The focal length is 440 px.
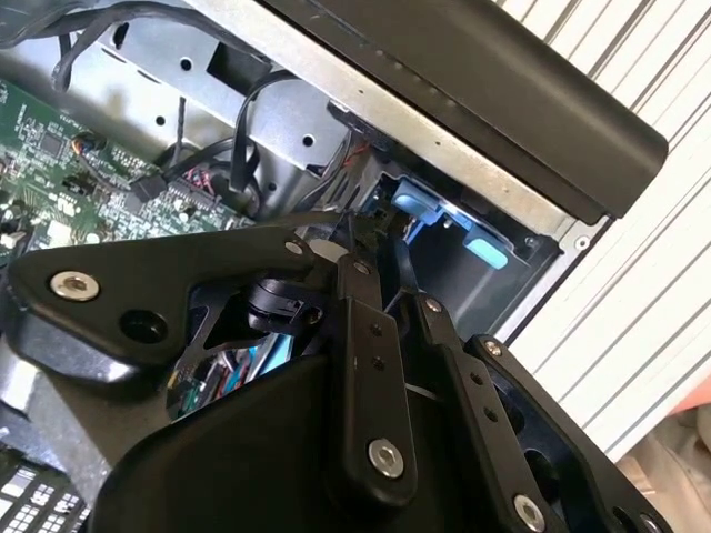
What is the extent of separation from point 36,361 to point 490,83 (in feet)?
0.42

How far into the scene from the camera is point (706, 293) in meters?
0.34

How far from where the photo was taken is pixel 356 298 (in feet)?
0.34

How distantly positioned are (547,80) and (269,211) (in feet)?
0.69

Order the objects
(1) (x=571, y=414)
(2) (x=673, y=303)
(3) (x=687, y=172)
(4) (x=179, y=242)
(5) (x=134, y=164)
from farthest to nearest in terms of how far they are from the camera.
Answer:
(1) (x=571, y=414)
(2) (x=673, y=303)
(3) (x=687, y=172)
(5) (x=134, y=164)
(4) (x=179, y=242)

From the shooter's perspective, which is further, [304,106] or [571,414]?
[571,414]

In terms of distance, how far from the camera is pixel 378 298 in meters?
0.11

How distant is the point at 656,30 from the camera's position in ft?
0.91

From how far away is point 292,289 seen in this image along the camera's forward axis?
0.342 ft

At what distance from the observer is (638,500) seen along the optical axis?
0.271 feet

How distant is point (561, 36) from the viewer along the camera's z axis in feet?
0.91

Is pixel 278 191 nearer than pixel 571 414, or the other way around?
pixel 278 191

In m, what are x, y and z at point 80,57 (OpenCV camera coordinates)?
(-0.169, -0.129, 0.269)

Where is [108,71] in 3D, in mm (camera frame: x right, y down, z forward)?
(-154, -122, 273)

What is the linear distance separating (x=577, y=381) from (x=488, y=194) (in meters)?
0.30

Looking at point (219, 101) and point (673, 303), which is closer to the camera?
point (219, 101)

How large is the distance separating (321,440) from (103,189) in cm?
27.9

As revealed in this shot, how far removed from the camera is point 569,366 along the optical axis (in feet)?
1.20

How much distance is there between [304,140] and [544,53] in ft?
0.36

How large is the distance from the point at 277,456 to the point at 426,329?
0.180 ft

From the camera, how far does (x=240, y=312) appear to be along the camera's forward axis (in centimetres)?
10.5

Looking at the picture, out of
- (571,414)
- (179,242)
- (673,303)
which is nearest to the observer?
(179,242)

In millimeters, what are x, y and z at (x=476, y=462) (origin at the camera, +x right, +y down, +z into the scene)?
(20, 32, 71)
